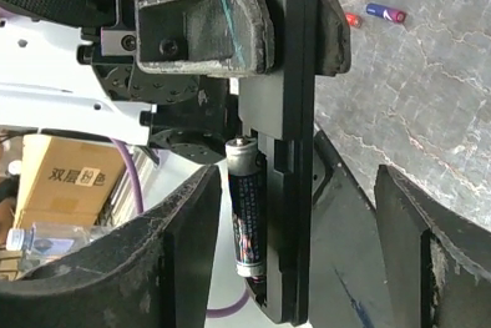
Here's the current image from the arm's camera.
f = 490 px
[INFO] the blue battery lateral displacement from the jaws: right: 0.079 m
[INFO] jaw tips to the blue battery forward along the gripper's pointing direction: 0.250 m
